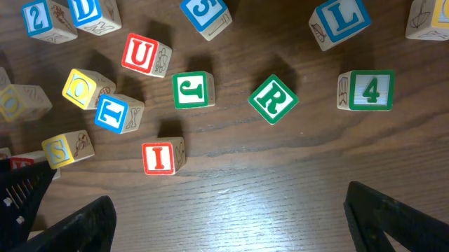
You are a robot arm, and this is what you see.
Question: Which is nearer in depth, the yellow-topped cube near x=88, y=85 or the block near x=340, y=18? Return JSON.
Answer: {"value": "block"}

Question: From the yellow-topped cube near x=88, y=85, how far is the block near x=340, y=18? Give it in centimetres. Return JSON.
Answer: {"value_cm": 22.1}

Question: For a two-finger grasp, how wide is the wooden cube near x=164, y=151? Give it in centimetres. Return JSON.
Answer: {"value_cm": 4.0}

